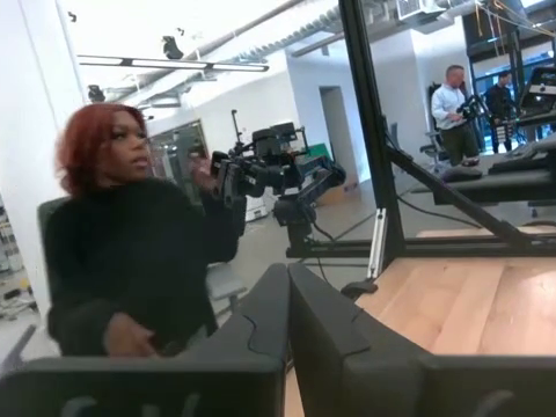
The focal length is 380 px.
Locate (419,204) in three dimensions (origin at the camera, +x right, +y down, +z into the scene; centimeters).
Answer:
(31.3, -0.9, 85.2)

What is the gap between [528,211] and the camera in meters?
0.95

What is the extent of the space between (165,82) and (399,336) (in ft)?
18.12

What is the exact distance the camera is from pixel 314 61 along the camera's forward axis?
5339 millimetres

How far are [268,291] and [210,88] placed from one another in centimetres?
546.1

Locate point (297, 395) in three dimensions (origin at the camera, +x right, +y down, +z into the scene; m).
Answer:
(0.021, 0.214, 0.428)

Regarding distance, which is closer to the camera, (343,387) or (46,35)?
(343,387)

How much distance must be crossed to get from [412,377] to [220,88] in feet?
18.06

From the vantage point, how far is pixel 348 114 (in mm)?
5444

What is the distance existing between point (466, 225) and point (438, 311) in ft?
1.18

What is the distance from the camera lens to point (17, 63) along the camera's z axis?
222.5 cm

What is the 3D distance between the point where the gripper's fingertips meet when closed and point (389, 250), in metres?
0.73

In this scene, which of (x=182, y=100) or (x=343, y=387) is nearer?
(x=343, y=387)

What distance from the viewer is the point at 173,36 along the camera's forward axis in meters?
4.46

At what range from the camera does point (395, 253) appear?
0.80 metres

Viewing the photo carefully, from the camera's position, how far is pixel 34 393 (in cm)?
3.3

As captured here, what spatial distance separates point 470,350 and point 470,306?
113 millimetres

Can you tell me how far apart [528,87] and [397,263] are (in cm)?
38.7

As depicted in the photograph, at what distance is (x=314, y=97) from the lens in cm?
538.1

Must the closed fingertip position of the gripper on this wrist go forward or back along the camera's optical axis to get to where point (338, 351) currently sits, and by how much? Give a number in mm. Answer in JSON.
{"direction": "back", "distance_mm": 46}

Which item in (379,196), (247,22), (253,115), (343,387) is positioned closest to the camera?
(343,387)

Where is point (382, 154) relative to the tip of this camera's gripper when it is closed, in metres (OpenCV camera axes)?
(0.205, -0.127, 0.658)

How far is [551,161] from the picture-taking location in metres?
0.95

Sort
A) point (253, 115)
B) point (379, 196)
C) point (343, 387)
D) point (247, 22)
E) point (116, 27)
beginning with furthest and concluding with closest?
point (253, 115)
point (247, 22)
point (116, 27)
point (379, 196)
point (343, 387)

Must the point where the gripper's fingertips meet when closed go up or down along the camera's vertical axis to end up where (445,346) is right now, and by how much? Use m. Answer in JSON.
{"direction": "down", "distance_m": 0.149}

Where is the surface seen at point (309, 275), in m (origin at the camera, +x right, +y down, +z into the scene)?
(0.008, 0.017, 0.096)

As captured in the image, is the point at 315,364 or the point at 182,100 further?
the point at 182,100
